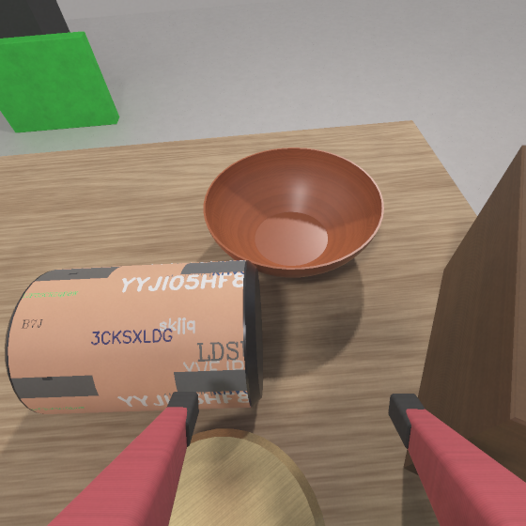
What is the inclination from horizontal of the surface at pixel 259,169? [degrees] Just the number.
62
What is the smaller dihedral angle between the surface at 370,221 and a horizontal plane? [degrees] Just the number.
60
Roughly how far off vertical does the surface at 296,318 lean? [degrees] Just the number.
90
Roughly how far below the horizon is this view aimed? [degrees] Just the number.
52
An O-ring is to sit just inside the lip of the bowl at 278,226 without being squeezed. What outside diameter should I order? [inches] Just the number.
5
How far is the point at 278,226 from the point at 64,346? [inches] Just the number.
7
